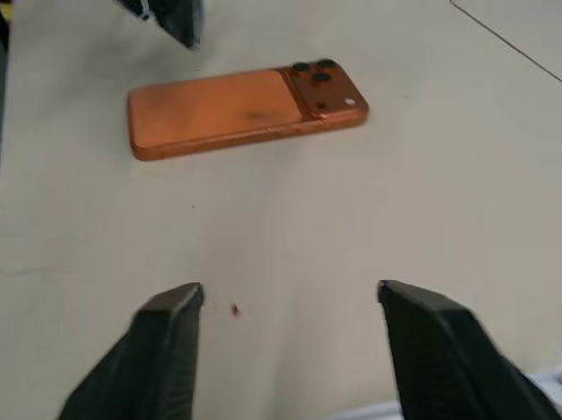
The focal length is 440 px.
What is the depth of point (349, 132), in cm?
32.2
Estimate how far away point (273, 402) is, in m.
0.195
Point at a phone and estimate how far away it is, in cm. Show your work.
Position in the image: (238, 106)
Edge pixels: (129, 126), (357, 88)
Apparent size = √((357 - 129)² + (126 - 88)²) = 231 px
Actual size ≈ 17.1 cm
Distance = focal length · actual size / apparent size = 440 · 17.1 / 231 = 32.6 cm
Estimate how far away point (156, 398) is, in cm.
6.2
